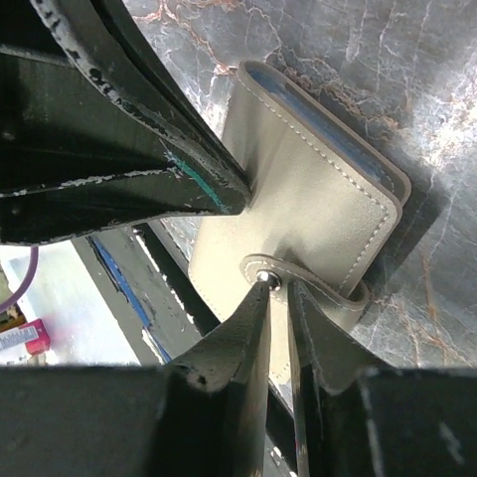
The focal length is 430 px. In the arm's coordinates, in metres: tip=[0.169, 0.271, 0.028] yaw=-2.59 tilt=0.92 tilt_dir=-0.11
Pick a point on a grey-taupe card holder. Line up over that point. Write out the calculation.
Grey-taupe card holder: at (312, 228)
Spot straight below the gripper: (321, 270)
Gap right in the image ≈ 0.009 m (as if seen from straight overhead; perspective puts the point's pixel left of the landing spot)
Gap up in the image ≈ 0.023 m
Image right, in the arm's axes = (cos(yaw), sin(yaw)) = (cos(-2.59), sin(-2.59)) = (-0.852, -0.524)
Image up, in the arm's axes = (-sin(yaw), cos(yaw)) = (0.524, -0.852)
Move = gap right × image right + gap up × image up = 0.009 × (-0.852, -0.524) + 0.023 × (0.524, -0.852) = (0.004, -0.024) m
Target = tip + move = (0.169, 0.271) + (0.004, -0.024) = (0.173, 0.247) m
Distance to move = √(0.004² + (-0.024)²) = 0.024 m
Lined up already (within 0.02 m)? 0.024 ≥ 0.02, so no
